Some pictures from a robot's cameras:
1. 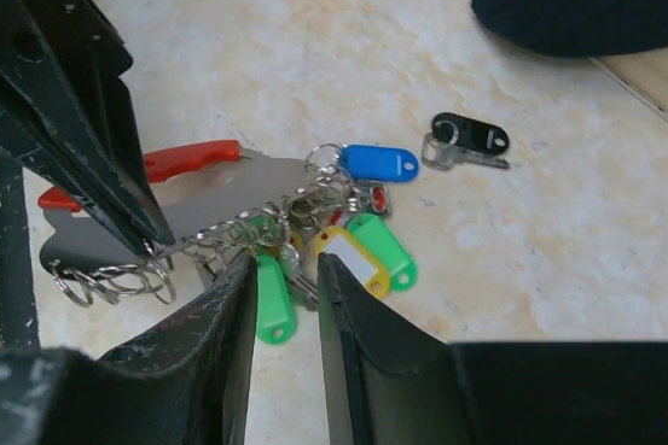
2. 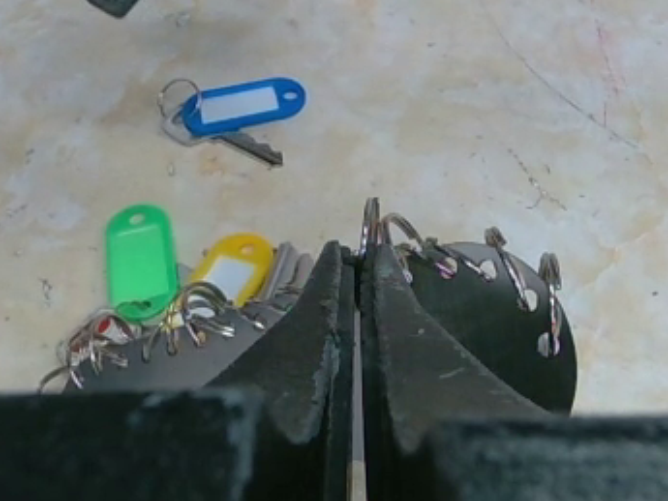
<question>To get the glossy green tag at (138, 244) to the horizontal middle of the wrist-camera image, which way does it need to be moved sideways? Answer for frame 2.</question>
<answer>right</answer>
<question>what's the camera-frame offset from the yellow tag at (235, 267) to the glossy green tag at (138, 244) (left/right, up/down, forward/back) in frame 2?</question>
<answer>left 3.4 cm / up 0.7 cm / forward 0.8 cm</answer>
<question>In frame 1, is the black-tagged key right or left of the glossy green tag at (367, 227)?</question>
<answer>right</answer>
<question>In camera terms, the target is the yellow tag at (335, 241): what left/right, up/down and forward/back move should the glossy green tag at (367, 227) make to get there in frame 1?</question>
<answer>left 1.9 cm / down 0.8 cm / back 0.4 cm</answer>
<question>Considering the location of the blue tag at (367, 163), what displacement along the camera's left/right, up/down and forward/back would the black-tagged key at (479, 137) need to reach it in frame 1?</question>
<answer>left 7.0 cm / down 1.7 cm / back 0.9 cm</answer>
